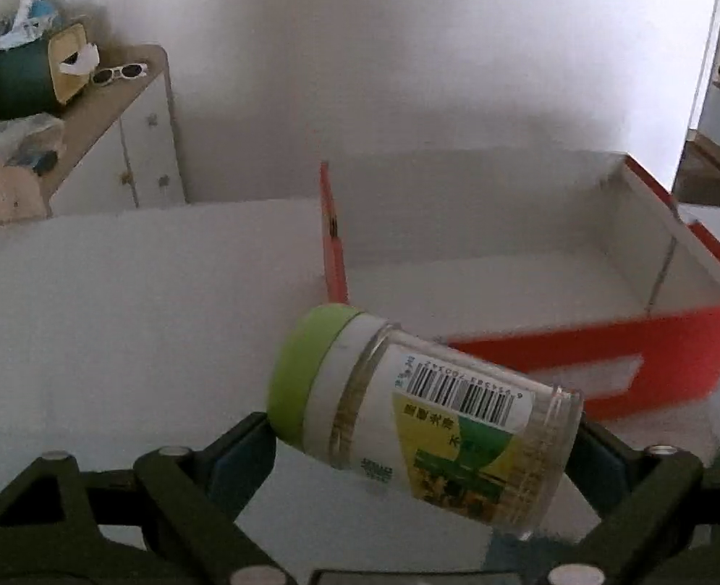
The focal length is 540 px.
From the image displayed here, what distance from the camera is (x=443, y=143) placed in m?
1.192

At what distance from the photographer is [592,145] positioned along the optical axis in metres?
1.202

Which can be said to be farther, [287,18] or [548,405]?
[287,18]

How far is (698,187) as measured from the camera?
7.219ft

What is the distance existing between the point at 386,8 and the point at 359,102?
0.710 ft

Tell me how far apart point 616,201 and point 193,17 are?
0.927 metres

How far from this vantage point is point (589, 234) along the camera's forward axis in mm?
480

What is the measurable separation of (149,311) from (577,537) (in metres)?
0.369

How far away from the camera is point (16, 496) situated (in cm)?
7.5

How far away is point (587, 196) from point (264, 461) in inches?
16.55

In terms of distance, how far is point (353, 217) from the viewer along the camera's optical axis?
1.450 ft

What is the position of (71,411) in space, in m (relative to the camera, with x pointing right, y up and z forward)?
(-0.216, -0.087, 0.354)

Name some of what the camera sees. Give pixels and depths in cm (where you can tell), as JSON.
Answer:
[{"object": "clear jar", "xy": [431, 424]}, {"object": "glass-topped table", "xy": [61, 315]}, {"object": "low white cabinet", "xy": [134, 142], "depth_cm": 86.6}, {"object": "open red box", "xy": [606, 365], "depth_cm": 28.8}]

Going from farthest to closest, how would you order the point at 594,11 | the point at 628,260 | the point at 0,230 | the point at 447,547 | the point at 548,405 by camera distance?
the point at 594,11, the point at 0,230, the point at 628,260, the point at 447,547, the point at 548,405

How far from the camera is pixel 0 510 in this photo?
0.234ft

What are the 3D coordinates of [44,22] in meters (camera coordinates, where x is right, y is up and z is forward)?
(-0.555, 0.453, 0.729)

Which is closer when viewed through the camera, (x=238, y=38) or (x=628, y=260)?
(x=628, y=260)

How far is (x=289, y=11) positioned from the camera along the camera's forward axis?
0.991m
